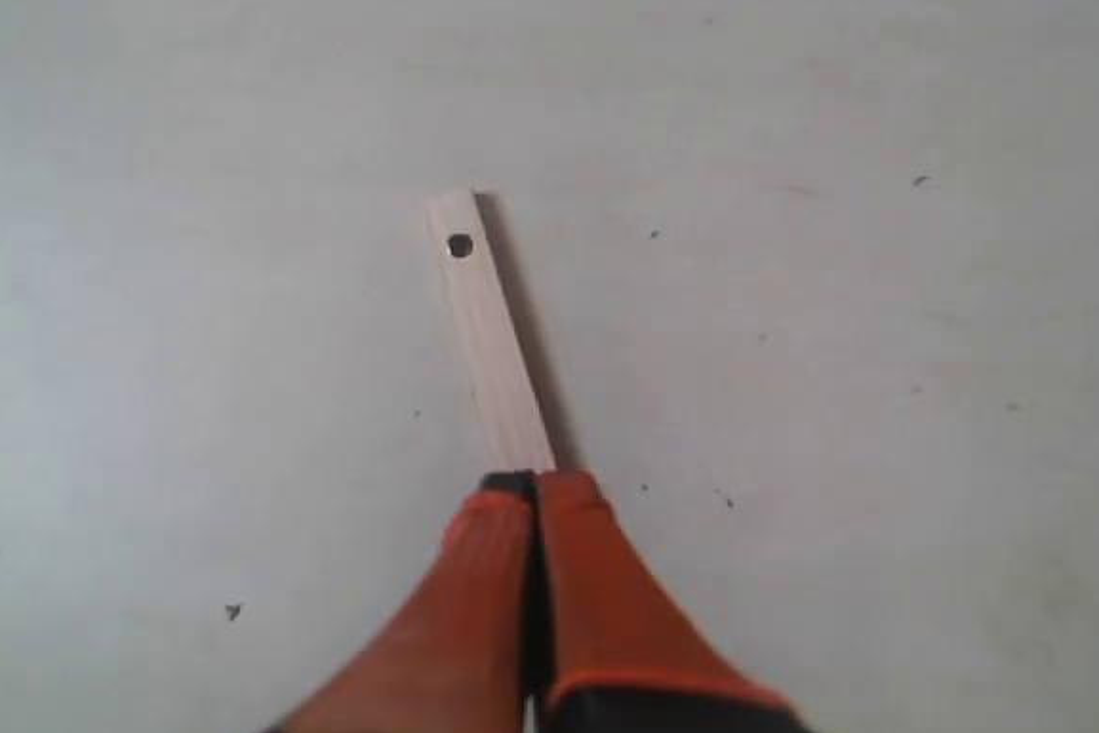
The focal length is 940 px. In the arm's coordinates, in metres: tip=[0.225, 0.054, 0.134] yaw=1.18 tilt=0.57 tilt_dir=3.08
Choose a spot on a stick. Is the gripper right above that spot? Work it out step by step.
Stick: pixel (503, 396)
Spot straight below the gripper: (636, 498)
Offset right in the image ~ -0.039 m
Offset up in the image ~ 0.028 m
Image right, in the arm's axes = (cos(yaw), sin(yaw)) = (cos(1.18), sin(1.18)) = (0.381, 0.925)
Image up, in the arm's axes = (-sin(yaw), cos(yaw)) = (-0.925, 0.381)
Move = offset right * image right + offset up * image up = -0.039 * (0.381, 0.925) + 0.028 * (-0.925, 0.381) = (-0.041, -0.025) m
Goal = tip + move = (0.225, 0.054) + (-0.041, -0.025) = (0.184, 0.029) m
Length of the move = sqrt((-0.041)**2 + (-0.025)**2) = 0.048 m
Lined up (within 0.02 m)? 0.048 >= 0.02, so no
